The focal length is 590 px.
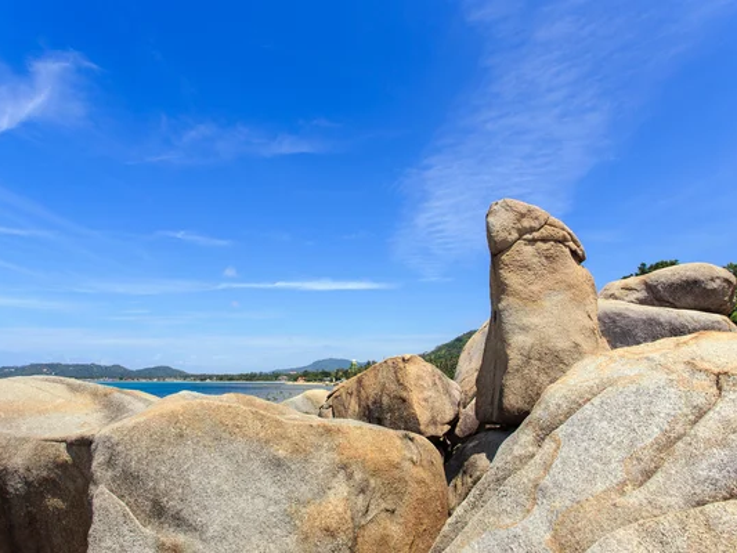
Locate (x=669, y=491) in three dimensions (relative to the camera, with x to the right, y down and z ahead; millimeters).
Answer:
(2651, 1892, 5269)

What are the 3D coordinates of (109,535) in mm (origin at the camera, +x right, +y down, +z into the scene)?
(-3086, 3095, 7014)

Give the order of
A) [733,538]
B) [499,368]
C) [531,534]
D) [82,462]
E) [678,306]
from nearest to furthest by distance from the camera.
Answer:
1. [733,538]
2. [531,534]
3. [82,462]
4. [499,368]
5. [678,306]

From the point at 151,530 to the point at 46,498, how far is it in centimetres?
287

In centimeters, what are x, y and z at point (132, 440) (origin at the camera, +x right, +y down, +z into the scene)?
(-300, 208, 745)

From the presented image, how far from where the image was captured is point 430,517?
835cm

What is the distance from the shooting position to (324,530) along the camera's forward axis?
724 centimetres

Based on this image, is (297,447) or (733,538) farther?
(297,447)

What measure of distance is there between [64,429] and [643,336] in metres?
16.8

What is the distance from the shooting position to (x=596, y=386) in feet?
22.2

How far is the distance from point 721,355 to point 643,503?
217cm

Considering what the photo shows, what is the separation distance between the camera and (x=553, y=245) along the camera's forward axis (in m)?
12.0

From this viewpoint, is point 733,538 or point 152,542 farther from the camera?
point 152,542

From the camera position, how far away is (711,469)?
5.25 metres

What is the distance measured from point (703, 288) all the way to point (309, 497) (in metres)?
21.8

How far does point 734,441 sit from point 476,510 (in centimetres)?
262

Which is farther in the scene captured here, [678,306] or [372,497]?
[678,306]

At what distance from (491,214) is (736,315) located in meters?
45.2

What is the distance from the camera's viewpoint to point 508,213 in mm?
12067

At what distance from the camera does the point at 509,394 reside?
1065 centimetres

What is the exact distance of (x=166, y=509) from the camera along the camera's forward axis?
7078mm

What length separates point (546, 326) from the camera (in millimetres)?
11029

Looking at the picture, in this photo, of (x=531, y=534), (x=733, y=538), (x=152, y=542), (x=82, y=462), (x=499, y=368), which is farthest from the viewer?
(x=499, y=368)
